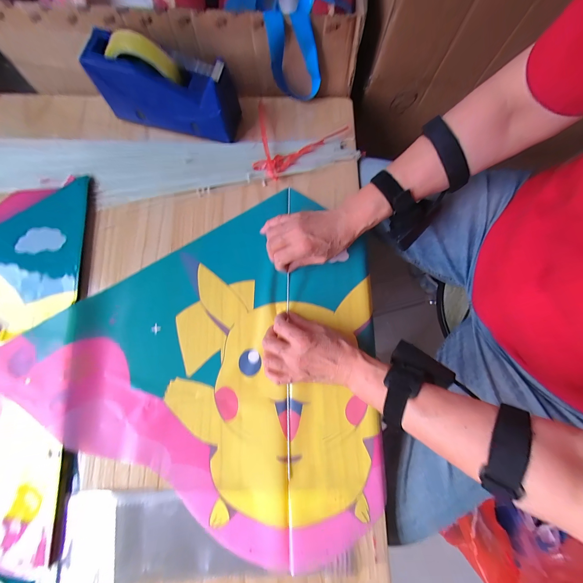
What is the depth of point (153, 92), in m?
0.36
